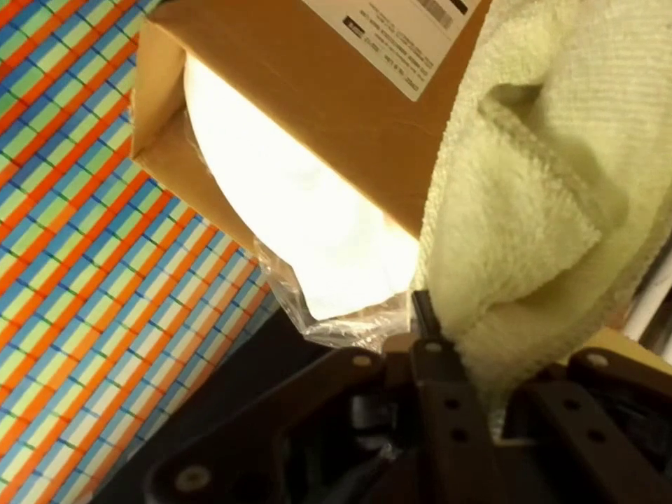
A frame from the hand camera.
* **measured depth of the spot at pixel (x=509, y=411):** 4.6 in.
* **the spot at pixel (x=251, y=331) camera range:** 33.4 in.
* **the yellow-green cloth at (x=530, y=204) depth (from camera):** 4.9 in.
* **the spot at pixel (x=40, y=423) camera range:** 27.7 in.
* **Euclidean distance the yellow-green cloth at (x=530, y=204) to the spot at pixel (x=40, y=423):** 30.3 in.
